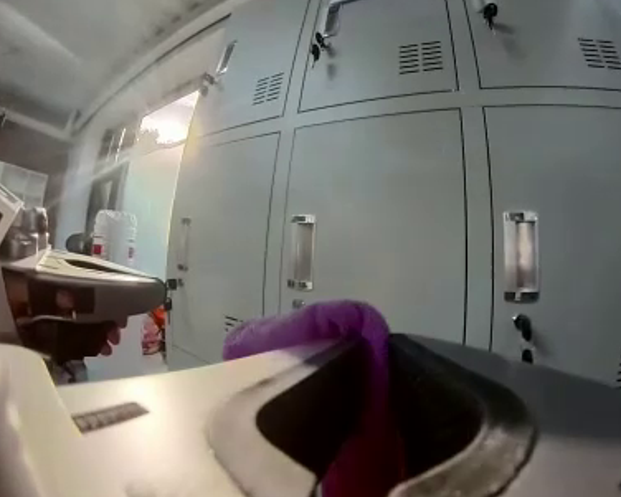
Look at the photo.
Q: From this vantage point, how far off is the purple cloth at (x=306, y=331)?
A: 120 millimeters
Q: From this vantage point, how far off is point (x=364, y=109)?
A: 324 millimeters
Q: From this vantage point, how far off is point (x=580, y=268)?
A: 181 millimeters
